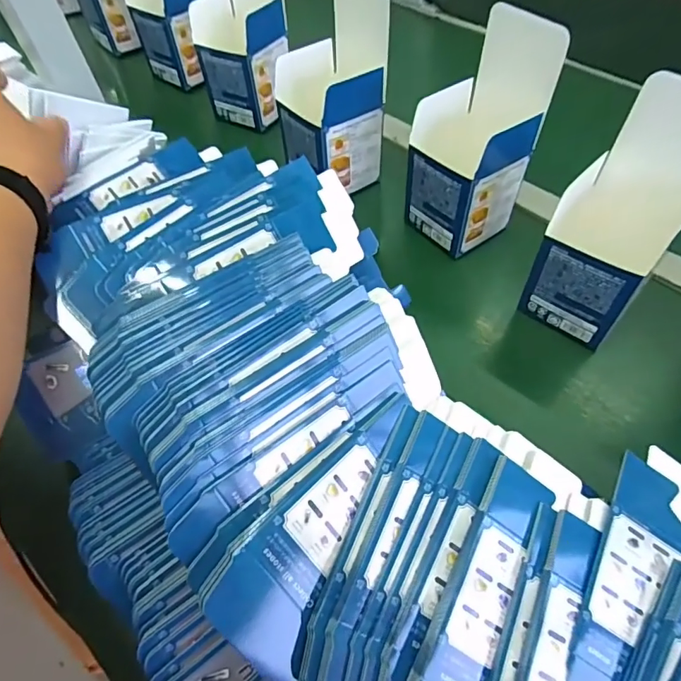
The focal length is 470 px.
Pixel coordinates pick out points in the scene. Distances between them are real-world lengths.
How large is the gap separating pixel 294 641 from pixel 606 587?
17.5 cm

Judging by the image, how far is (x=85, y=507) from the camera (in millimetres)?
297

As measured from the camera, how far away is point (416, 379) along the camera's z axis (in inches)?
11.78

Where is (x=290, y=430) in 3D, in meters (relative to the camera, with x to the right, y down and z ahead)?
(-0.029, 0.053, 0.266)

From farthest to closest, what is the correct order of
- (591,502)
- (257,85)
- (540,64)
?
(257,85)
(540,64)
(591,502)

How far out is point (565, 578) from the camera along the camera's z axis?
0.802 ft

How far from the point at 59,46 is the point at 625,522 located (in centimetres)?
63.2

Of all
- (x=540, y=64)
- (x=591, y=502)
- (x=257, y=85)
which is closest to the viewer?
(x=591, y=502)

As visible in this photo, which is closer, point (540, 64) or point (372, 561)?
point (372, 561)

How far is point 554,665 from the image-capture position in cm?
22.4

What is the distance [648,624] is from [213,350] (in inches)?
11.53

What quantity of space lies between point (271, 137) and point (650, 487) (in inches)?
22.93

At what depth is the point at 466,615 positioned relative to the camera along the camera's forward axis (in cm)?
22.9

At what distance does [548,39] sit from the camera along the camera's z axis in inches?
15.28

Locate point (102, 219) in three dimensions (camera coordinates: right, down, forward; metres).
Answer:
(-0.189, -0.094, 0.387)

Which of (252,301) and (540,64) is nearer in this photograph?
(252,301)

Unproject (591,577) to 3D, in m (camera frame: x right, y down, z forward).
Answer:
(0.141, 0.134, 0.247)

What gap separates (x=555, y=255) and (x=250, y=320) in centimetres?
25.5

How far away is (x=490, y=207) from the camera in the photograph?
475mm

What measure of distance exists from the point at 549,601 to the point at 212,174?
0.417 metres

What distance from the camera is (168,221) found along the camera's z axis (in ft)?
1.280

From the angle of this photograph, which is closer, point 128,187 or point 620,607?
point 620,607

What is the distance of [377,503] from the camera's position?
0.260m
